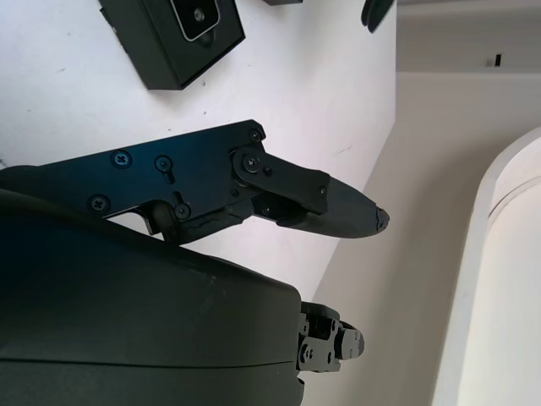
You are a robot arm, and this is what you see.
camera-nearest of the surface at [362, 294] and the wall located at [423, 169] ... The surface at [362, 294].
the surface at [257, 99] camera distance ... 37.1 centimetres.
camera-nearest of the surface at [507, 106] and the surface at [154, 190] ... The surface at [154, 190].
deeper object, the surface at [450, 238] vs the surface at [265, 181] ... The surface at [450, 238].
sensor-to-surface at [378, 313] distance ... 73.4 centimetres.
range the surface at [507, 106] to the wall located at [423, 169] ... 33.7 centimetres.
